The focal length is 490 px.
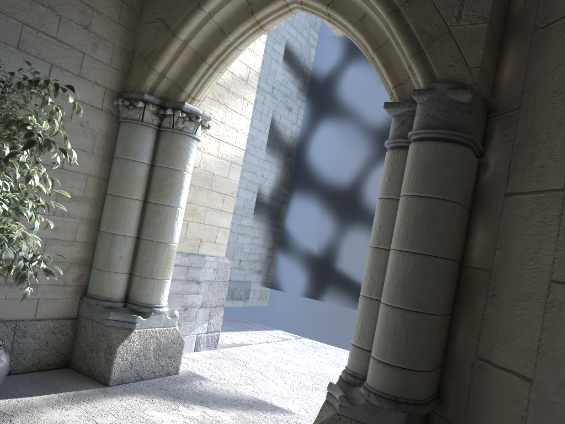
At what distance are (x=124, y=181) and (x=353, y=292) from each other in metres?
2.10

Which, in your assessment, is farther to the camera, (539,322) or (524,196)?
(524,196)

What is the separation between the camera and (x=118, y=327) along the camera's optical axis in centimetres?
289

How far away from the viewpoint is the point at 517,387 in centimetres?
174

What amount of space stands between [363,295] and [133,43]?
84.5 inches

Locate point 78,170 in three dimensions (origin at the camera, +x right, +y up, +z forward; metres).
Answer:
(-1.21, 0.38, 2.89)

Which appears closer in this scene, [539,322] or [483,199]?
[539,322]

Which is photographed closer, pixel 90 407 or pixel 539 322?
pixel 539 322

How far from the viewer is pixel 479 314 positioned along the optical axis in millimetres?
2009

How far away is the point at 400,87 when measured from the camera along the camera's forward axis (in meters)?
2.30

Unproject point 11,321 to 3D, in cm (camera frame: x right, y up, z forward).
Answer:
(-148, -47, 267)

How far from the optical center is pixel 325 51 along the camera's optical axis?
4548 mm

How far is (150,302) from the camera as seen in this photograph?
302 cm

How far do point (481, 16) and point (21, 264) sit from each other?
6.98ft

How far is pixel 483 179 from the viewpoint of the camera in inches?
84.8

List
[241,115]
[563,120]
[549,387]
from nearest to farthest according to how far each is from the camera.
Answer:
[549,387]
[563,120]
[241,115]

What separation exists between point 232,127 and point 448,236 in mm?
2461

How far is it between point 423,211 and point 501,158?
0.43 metres

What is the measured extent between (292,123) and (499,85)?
8.71ft

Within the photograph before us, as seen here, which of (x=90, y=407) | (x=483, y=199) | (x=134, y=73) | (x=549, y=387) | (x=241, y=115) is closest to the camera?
(x=549, y=387)

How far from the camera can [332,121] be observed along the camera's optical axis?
4.42 m

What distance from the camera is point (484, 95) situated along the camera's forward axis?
209cm

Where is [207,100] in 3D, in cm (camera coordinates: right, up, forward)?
(-57, 102, 372)
